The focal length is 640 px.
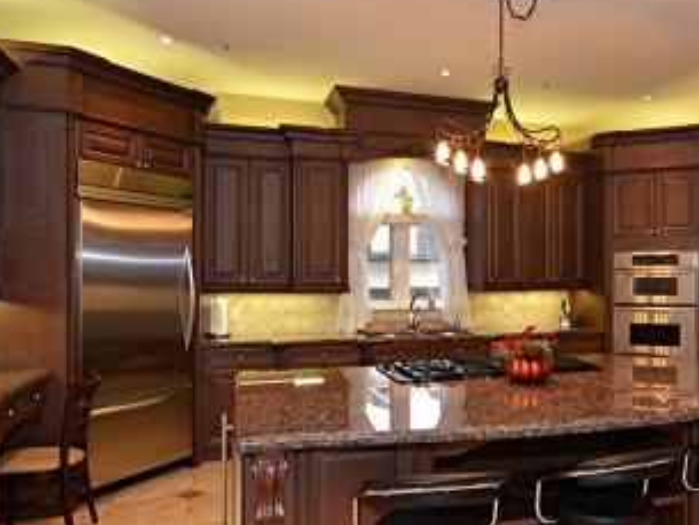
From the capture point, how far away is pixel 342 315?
5872 mm

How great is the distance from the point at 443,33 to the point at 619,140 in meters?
2.50

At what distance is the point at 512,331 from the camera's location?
616 cm

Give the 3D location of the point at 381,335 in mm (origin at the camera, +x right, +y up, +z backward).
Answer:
(302, -624, -5491)

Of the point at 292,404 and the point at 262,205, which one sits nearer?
the point at 292,404

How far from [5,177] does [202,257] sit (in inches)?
56.8

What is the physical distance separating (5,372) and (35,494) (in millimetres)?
740

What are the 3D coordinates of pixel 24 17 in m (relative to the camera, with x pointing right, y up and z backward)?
(-1.97, 1.53, -4.58)

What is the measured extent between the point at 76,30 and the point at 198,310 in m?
2.08

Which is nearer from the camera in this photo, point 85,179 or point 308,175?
point 85,179

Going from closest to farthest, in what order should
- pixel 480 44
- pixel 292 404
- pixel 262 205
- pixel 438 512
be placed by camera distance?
pixel 438 512
pixel 292 404
pixel 480 44
pixel 262 205

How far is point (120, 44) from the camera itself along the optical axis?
4.95 m

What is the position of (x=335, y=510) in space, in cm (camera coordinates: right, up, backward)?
(-4, -91, -239)

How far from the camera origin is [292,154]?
5662mm

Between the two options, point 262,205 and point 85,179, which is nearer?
point 85,179

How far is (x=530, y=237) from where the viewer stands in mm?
6147

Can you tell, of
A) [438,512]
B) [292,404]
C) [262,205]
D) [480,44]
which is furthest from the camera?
[262,205]

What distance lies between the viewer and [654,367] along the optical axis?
3.28 metres

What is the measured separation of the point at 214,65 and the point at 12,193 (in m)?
1.70

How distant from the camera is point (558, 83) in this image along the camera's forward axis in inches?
207

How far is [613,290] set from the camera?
578 centimetres

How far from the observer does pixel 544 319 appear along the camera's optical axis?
6.44 meters

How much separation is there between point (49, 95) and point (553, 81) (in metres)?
3.62
